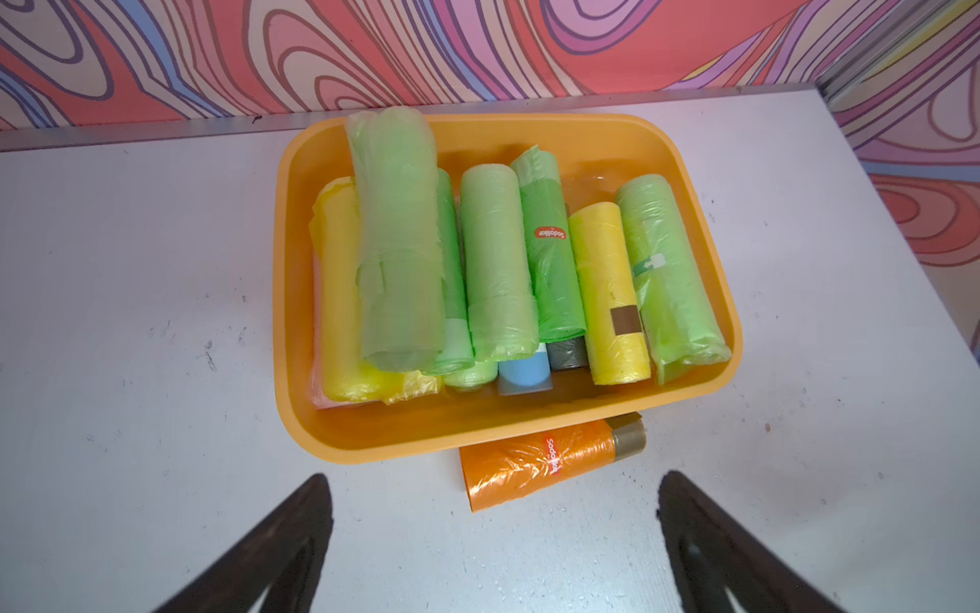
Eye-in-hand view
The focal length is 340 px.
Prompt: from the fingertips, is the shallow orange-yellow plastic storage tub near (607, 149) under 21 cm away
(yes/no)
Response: no

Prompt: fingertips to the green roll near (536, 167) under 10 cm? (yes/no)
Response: no

